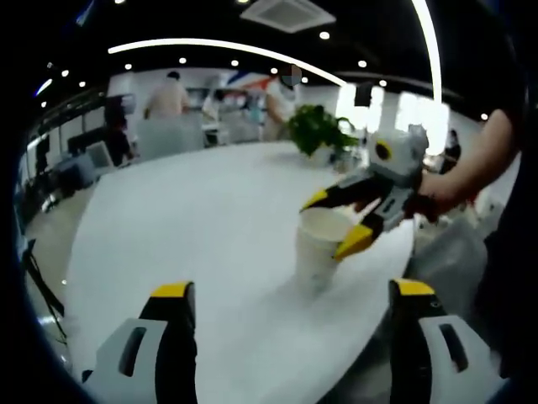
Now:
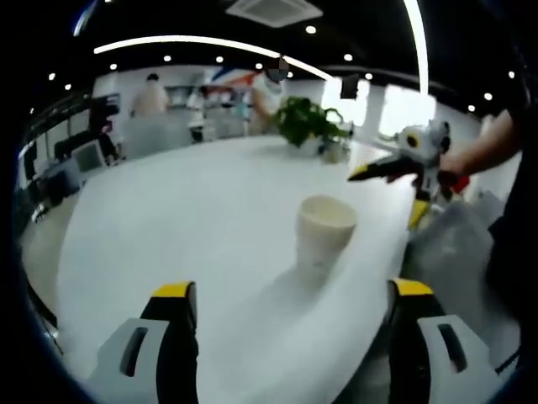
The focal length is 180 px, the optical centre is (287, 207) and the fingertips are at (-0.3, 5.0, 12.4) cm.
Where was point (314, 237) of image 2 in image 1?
[309, 249]
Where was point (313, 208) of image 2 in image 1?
[313, 221]
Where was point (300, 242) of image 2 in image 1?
[298, 253]
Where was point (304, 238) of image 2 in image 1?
[301, 250]
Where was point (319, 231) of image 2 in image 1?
[314, 245]
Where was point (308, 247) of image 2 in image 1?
[304, 257]
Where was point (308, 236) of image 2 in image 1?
[304, 248]
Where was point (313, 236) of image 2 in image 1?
[309, 248]
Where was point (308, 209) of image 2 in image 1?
[305, 222]
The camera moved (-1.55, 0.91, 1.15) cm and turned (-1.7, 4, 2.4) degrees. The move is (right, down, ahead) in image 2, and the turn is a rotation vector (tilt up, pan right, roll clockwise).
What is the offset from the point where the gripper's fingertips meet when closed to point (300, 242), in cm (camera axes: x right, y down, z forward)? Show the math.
Match in image 1: (298, 253)
Lens distortion: small
Without the rotation = (298, 253) rotated by (1.7, -4, -2.4) degrees = (287, 247)
Parallax in x = 287 - 300 = -13 px
Pixels from centre = 287 - 287 = 0 px
Depth = (focal length * move right - pixels from centre * move ahead) / parallax = (180 * (-1.55) - 0 * 1.15) / (-13) = (-279 - 0) / (-13) = -279 / (-13) = 21.5 cm
Right of the camera = (x - centre x) * depth / focal length = (300 - 287) * 21.5 / 180 = 1.6 cm
Down from the camera = (y - centre y) * depth / focal length = (242 - 207) * 21.5 / 180 = 4.2 cm
From the fingertips = (right, down, depth) - fingertips = (1.6, 4.2, 21.5) - (-0.3, 5.0, 12.4) = (1.9, -0.8, 9.1) cm
Is that point where the fingertips would close? no
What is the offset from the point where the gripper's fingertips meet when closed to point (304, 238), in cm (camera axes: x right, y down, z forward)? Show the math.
Match in image 1: (301, 250)
Lens distortion: small
Without the rotation = (301, 250) rotated by (1.7, -4, -2.4) degrees = (290, 244)
Parallax in x = 290 - 304 = -14 px
Pixels from centre = 290 - 287 = 3 px
Depth = (focal length * move right - pixels from centre * move ahead) / parallax = (180 * (-1.55) - 3 * 1.15) / (-14) = (-279 - 3.45) / (-14) = -282.45 / (-14) = 20.2 cm
Right of the camera: about 2.0 cm
Down from the camera: about 3.6 cm
From the fingertips = (right, down, depth) - fingertips = (2.0, 3.6, 20.2) - (-0.3, 5.0, 12.4) = (2.3, -1.4, 7.8) cm
Is that point where the fingertips would close? no
